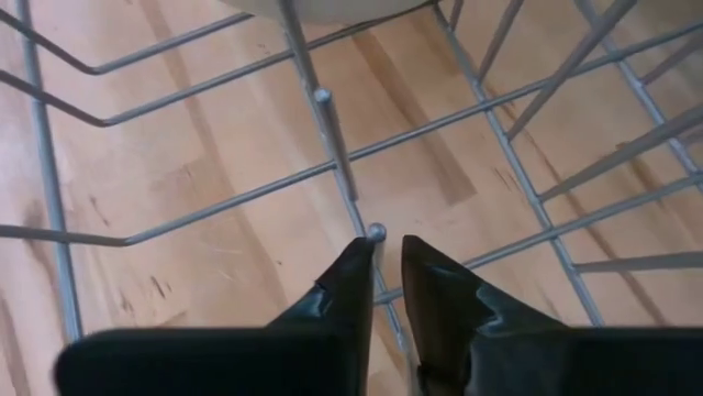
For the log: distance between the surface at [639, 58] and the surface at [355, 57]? around 0.163 m
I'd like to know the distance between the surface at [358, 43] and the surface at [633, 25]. around 0.162 m
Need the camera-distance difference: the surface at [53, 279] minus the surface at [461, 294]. around 0.138 m
